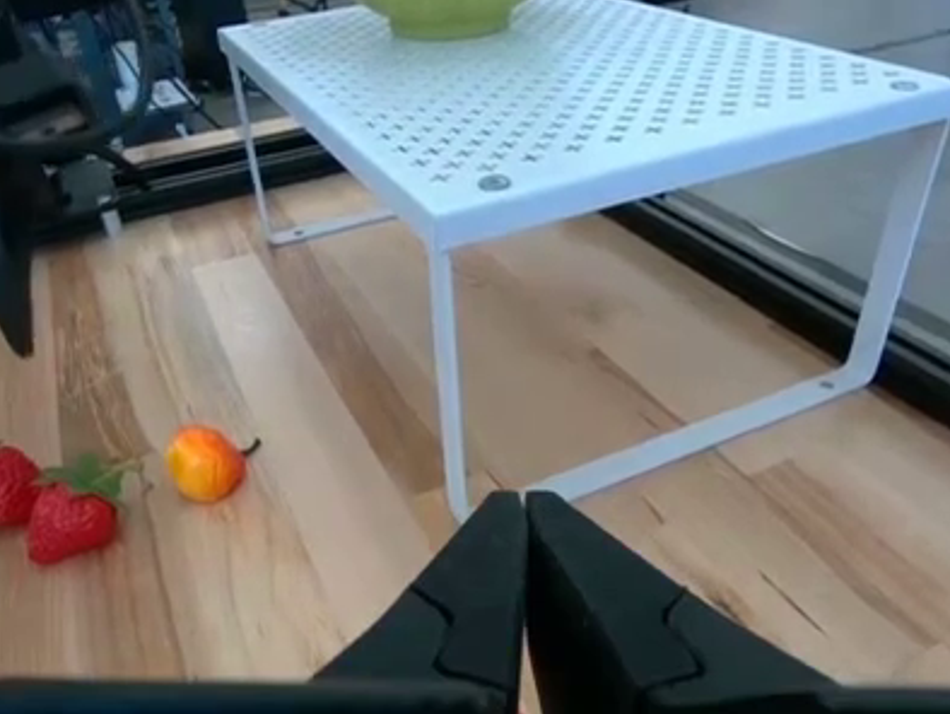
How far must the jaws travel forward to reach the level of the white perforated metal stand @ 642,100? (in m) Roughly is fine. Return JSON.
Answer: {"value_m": 0.22}
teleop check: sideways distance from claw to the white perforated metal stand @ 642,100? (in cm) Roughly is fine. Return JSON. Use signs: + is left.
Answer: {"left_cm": -6}
